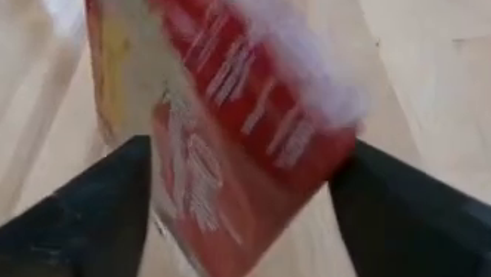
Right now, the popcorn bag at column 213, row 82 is 1.8 cm from the gripper tips.
